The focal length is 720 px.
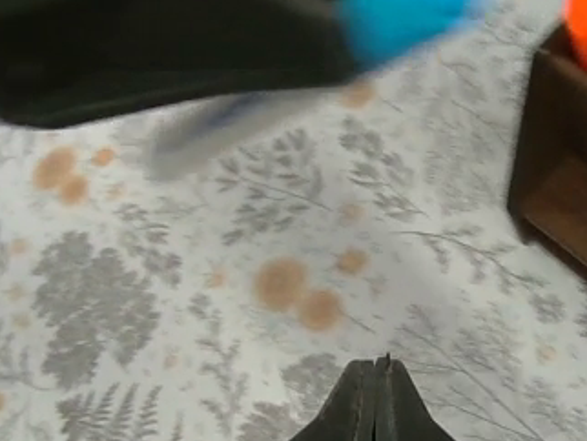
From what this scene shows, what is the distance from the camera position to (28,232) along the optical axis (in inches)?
25.46

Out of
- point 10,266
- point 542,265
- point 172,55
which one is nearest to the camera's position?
point 172,55

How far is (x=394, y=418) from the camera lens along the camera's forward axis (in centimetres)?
10.4

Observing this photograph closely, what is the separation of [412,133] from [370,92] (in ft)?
0.186

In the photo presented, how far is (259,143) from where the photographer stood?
57.2 centimetres

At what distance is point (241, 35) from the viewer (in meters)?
0.121

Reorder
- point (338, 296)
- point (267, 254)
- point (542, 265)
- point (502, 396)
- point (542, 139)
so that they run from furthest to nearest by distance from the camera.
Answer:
point (267, 254)
point (338, 296)
point (542, 265)
point (502, 396)
point (542, 139)

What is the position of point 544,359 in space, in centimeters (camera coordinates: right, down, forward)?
(14.2, 7.9, 38.9)

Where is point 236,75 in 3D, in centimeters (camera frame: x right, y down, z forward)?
(-1.0, -2.5, 12.9)

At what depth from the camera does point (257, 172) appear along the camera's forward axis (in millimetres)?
558

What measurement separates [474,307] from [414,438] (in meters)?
0.343

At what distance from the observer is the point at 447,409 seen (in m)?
0.401

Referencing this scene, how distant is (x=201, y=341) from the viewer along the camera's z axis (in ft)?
1.660

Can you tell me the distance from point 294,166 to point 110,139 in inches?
7.77

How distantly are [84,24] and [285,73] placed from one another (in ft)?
0.146

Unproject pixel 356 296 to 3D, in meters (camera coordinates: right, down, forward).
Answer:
(0.041, 0.050, 0.466)

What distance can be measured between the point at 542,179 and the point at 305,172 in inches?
7.75

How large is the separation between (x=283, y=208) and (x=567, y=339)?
0.228 m

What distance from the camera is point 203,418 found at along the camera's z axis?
0.475 metres

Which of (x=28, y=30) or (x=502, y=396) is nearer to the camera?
(x=28, y=30)

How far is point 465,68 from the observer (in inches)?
20.28

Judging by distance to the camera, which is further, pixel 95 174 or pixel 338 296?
pixel 95 174

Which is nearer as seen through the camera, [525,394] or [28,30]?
[28,30]
